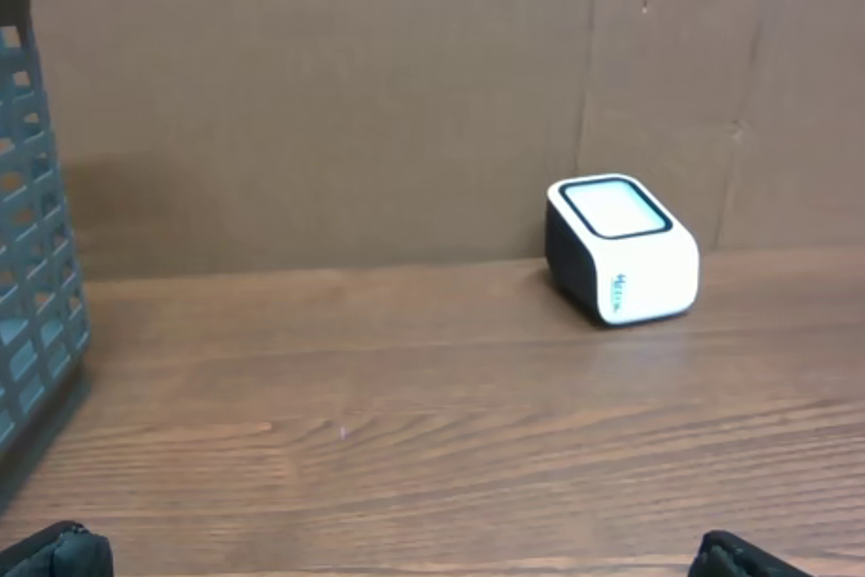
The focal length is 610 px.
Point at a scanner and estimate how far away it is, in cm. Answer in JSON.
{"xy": [619, 249], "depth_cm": 46.4}
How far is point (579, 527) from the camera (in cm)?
31.3
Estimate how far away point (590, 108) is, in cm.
55.4
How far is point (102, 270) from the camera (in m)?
0.647
